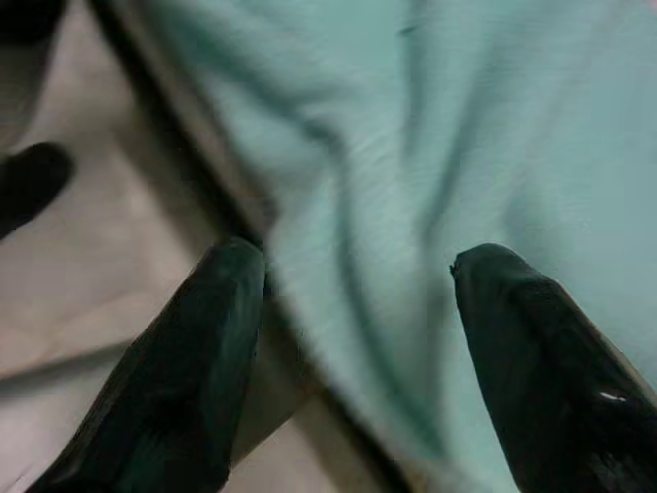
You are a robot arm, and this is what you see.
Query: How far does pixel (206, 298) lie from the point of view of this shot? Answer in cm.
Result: around 7.2 centimeters
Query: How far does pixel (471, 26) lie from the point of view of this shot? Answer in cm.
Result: around 12.5 centimeters
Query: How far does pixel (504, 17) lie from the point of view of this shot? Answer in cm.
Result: around 12.7 centimeters
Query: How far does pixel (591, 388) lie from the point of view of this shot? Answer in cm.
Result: around 5.8 centimeters
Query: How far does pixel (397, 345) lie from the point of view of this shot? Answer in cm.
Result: around 12.4 centimeters
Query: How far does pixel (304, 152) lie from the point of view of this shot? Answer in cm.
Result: around 13.1 centimeters
